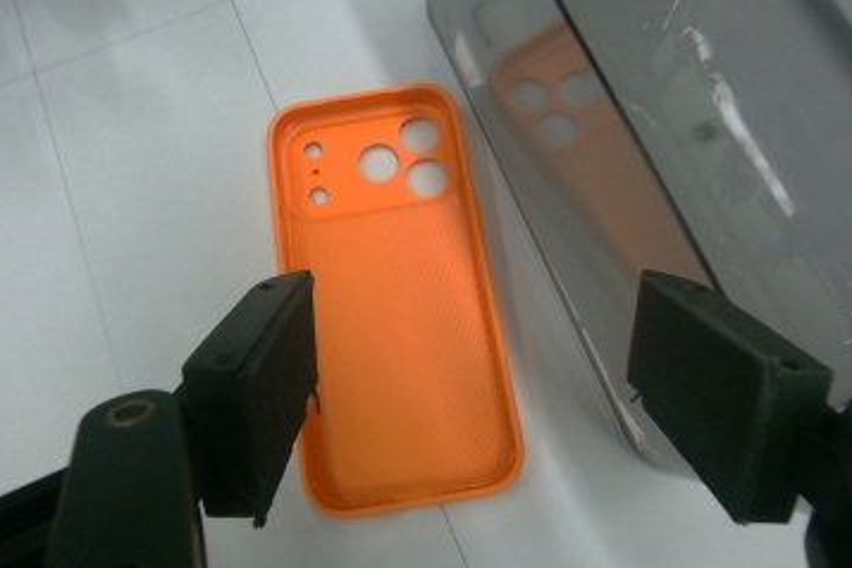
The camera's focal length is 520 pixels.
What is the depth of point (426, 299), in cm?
19.2
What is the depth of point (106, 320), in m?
0.198
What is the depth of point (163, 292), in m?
0.201
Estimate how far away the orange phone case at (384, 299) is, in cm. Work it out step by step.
Real size: about 15.5 cm
Endpoints: (351, 95), (419, 505)
Size in pixels = sqrt((419 - 351)^2 + (505 - 95)^2) = 416 px
Distance = focal length * real size / size in pixels = 520 * 15.5 / 416 = 19.4 cm
